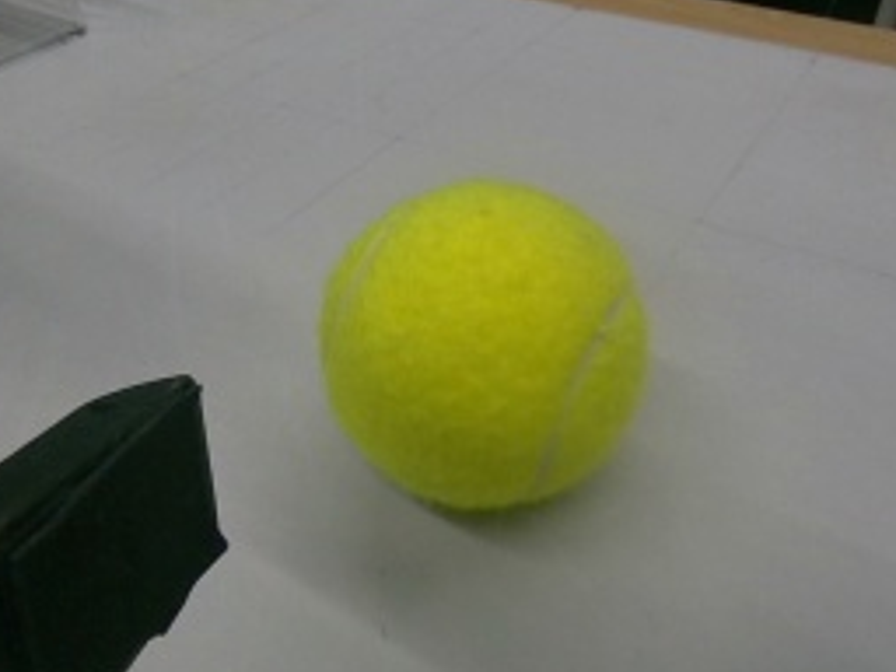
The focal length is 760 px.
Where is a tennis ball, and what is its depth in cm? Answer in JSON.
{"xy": [481, 344], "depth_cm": 12.9}
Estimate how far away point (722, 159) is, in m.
0.27
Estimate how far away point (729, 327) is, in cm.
21.2
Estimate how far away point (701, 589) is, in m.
0.16
